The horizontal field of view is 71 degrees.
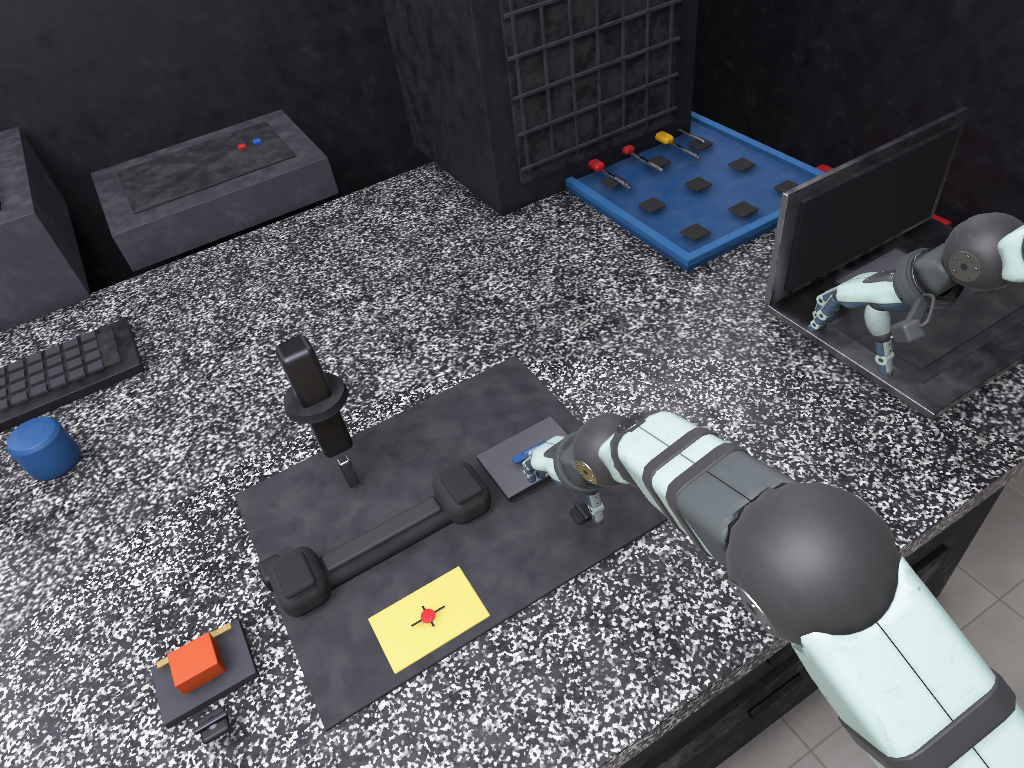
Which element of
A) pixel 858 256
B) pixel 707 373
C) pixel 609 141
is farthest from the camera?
pixel 609 141

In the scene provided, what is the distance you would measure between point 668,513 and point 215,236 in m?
1.51

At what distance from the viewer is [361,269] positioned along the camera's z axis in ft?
5.12

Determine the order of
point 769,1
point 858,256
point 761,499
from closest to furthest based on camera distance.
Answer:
1. point 761,499
2. point 858,256
3. point 769,1

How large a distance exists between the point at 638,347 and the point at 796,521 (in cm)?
91.3

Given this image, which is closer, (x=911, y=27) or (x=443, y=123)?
(x=443, y=123)

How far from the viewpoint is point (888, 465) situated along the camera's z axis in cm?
104.0

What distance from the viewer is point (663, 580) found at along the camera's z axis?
952mm

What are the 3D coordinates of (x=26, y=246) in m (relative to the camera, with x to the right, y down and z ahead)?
(-1.008, -0.286, 1.481)

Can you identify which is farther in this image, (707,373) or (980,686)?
(707,373)

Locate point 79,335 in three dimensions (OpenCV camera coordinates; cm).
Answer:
(-91.5, -10.3, 150.8)

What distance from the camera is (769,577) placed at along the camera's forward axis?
379 mm

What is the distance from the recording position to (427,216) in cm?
168.5

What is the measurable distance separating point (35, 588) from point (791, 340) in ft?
4.17

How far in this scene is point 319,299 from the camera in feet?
4.92

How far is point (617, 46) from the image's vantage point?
153.9 cm

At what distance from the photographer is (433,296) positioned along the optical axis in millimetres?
1460

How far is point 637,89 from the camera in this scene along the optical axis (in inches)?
63.81

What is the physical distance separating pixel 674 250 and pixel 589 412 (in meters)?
0.45

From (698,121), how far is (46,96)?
167.4 centimetres

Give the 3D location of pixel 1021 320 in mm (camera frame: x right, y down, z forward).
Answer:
(852, -106, 1193)

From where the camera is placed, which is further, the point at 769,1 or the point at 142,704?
the point at 769,1

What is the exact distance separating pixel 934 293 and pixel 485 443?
672 millimetres
